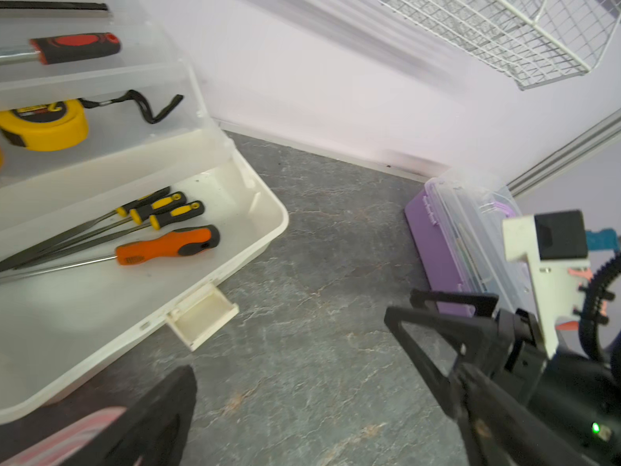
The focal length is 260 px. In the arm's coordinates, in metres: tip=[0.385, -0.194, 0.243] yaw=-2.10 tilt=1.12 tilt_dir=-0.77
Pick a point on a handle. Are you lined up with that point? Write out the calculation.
Handle: pixel (73, 48)
Spot straight below the gripper: (221, 408)
Error right in the image ≈ -0.194 m
Error up in the image ≈ 0.247 m
Image right, in the arm's axes = (cos(yaw), sin(yaw)) = (cos(-2.10), sin(-2.10)) = (-0.505, -0.863)
Image up, in the arm's axes = (-sin(yaw), cos(yaw)) = (0.863, -0.505)
Move = error right × image right + error up × image up = -0.194 × (-0.505, -0.863) + 0.247 × (0.863, -0.505) = (0.311, 0.043) m
New position = tip + move = (0.385, -0.194) + (0.311, 0.043) = (0.696, -0.151) m
Length of the move = √(0.311² + 0.043²) = 0.314 m
Lined up (within 0.02 m)? 0.314 ≥ 0.02, so no
